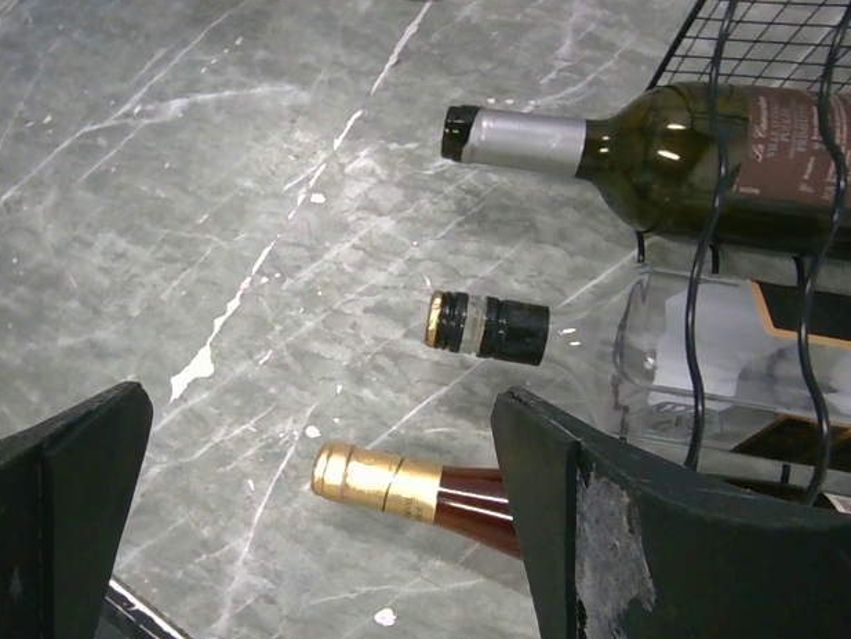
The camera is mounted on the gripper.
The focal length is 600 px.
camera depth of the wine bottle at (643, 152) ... 11.0 inches
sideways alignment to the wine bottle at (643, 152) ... 5.7 inches right
